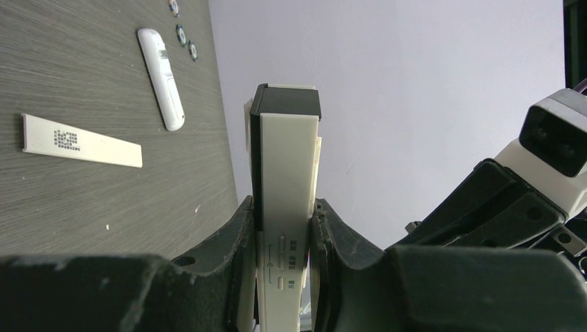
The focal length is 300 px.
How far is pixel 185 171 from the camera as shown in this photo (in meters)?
0.499

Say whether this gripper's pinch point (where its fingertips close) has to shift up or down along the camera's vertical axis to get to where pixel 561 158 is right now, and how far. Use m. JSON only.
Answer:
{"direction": "up", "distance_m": 0.024}

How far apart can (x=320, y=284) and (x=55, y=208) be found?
245 millimetres

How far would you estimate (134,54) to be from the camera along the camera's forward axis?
38.6 centimetres

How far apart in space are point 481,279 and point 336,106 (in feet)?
2.677

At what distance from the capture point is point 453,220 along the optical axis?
0.663 feet

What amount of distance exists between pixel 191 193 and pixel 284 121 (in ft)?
1.502

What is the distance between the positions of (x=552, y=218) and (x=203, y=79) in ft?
2.073

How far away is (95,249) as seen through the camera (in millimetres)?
275

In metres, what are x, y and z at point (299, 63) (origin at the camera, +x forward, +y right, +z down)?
(0.814, 0.016, -0.280)

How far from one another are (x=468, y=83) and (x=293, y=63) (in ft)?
1.575

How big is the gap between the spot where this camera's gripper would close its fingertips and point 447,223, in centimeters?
12.3

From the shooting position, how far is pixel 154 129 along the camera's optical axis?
0.415 m

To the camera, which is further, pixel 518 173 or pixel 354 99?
pixel 354 99

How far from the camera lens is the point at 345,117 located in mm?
826

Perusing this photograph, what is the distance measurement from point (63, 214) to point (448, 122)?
2.810 ft

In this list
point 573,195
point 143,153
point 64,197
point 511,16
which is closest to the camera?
point 573,195

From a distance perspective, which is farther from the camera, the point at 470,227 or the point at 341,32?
the point at 341,32

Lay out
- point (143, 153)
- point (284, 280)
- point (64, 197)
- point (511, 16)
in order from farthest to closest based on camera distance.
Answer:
point (511, 16) → point (143, 153) → point (64, 197) → point (284, 280)

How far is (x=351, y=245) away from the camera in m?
0.085

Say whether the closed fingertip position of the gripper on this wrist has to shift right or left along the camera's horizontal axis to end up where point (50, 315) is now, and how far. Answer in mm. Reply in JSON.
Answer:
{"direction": "left", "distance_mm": 21}

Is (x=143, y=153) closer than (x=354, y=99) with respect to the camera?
Yes

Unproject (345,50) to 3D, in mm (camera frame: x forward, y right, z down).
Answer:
(807, 139, -315)

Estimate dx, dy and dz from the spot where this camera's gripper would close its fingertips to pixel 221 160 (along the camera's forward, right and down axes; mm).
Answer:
(561, -169, -32)

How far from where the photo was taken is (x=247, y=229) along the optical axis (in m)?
0.101

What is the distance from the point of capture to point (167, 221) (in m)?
0.417

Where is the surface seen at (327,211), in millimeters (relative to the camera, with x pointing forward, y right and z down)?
(119, 14, 18)
